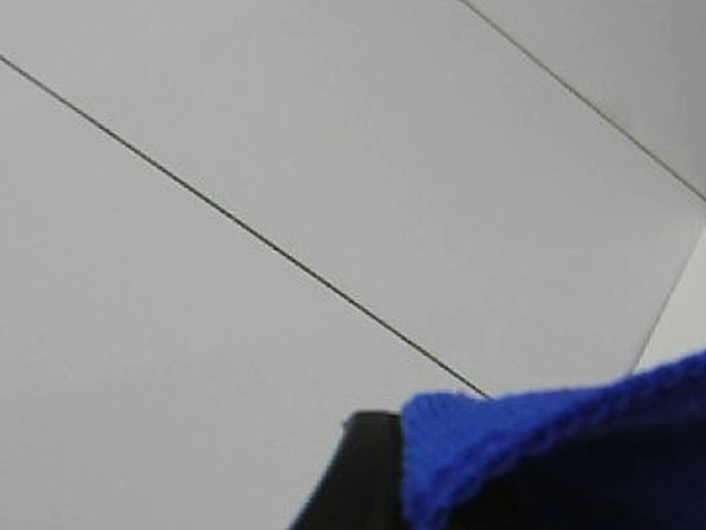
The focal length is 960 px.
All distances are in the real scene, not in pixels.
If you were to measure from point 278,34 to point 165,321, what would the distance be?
35.7cm

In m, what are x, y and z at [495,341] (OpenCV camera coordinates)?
(0.177, 0.094, 1.190)

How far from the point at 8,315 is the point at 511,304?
579 mm

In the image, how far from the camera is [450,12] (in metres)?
1.20

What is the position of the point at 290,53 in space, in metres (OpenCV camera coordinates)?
(-0.073, -0.248, 1.130)

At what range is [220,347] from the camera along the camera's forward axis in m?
1.08

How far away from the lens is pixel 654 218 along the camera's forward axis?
126.9 centimetres

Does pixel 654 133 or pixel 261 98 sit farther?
pixel 654 133

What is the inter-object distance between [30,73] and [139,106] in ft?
0.38

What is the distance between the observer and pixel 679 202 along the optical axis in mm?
1287

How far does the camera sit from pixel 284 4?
1132mm

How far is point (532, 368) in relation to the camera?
120.4cm

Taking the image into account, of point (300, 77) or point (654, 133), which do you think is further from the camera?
point (654, 133)

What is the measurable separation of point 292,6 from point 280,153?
0.18 meters

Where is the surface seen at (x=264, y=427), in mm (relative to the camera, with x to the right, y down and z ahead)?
(-97, 181, 1092)

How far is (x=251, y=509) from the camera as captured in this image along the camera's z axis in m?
1.08

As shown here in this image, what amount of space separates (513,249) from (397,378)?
0.22m

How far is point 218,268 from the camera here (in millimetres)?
1085

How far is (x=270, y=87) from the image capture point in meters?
1.12

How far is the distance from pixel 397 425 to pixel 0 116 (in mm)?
994
